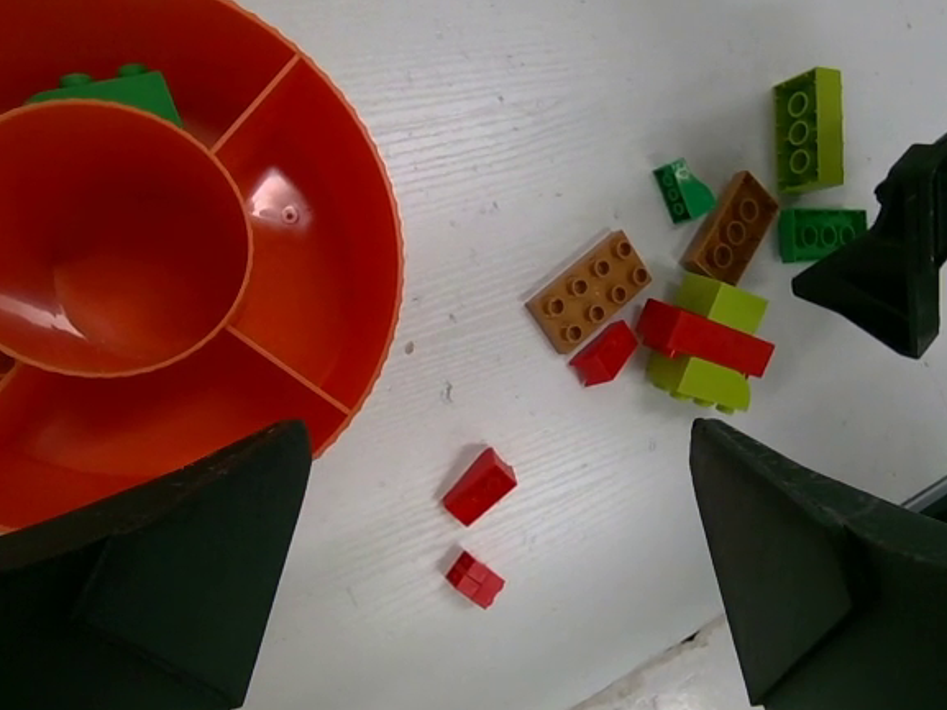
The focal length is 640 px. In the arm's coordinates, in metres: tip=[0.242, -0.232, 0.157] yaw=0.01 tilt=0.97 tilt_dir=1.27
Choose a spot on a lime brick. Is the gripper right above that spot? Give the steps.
Lime brick: at (808, 100)
Spot straight below the gripper: (371, 403)
Offset right in the image: about 0.238 m
Offset up in the image: about 0.164 m
Image right, in the arm's axes = (cos(yaw), sin(yaw)) = (cos(0.01), sin(0.01)) = (1.000, 0.010)
Image up, in the arm's axes = (-sin(yaw), cos(yaw)) = (-0.010, 1.000)
Move = offset right * image right + offset up * image up = 0.238 * (1.000, 0.010) + 0.164 * (-0.010, 1.000) = (0.236, 0.166) m
Target = tip + move = (0.242, -0.232) + (0.236, 0.166) = (0.478, -0.066) m
Distance to move = sqrt(0.236^2 + 0.166^2) = 0.289 m
Lined up (within 0.02 m)? 0.289 >= 0.02, so no
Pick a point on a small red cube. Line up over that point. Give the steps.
Small red cube: at (473, 579)
Spot straight below the gripper: (371, 403)
Offset right in the image: about 0.044 m
Offset up in the image: about -0.081 m
Image right, in the arm's axes = (cos(yaw), sin(yaw)) = (cos(0.01), sin(0.01)) = (1.000, 0.010)
Image up, in the arm's axes = (-sin(yaw), cos(yaw)) = (-0.010, 1.000)
Move = offset right * image right + offset up * image up = 0.044 * (1.000, 0.010) + (-0.081) * (-0.010, 1.000) = (0.045, -0.081) m
Target = tip + move = (0.242, -0.232) + (0.045, -0.081) = (0.287, -0.313) m
Distance to move = sqrt(0.045^2 + (-0.081)^2) = 0.093 m
Lined up to begin with (within 0.02 m)? 0.093 >= 0.02, so no
